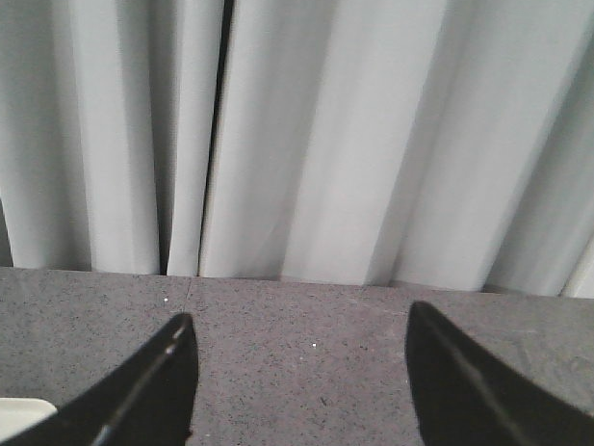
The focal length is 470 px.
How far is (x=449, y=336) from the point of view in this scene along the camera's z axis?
9.4 cm

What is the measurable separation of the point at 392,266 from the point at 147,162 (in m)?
0.379

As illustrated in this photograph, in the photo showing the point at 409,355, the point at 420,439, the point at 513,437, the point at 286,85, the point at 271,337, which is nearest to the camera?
the point at 513,437

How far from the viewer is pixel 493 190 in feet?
2.048

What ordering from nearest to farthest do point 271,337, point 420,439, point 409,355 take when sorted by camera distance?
point 409,355 → point 420,439 → point 271,337

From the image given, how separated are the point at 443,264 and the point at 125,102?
0.482 metres

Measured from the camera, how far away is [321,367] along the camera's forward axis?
1.815ft

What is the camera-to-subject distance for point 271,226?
0.658m

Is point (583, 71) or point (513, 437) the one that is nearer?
point (513, 437)

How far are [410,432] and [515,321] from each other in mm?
257

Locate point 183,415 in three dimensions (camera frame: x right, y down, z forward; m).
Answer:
(-0.023, 0.039, 0.098)

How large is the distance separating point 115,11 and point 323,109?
0.251 m

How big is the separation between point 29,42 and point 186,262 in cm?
31.2

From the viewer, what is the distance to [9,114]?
0.522 metres

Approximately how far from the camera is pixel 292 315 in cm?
61.7

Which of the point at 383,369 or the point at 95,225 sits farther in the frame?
the point at 95,225

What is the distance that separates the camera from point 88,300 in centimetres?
59.6

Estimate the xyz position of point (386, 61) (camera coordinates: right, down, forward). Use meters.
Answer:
(0.100, -0.180, 0.527)

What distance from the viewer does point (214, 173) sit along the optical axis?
57.6cm

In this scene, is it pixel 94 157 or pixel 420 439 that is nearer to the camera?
pixel 420 439

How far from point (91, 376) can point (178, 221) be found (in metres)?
0.202

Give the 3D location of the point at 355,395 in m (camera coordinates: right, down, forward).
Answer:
(0.065, 0.189, 0.527)

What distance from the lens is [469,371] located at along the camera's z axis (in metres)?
0.081
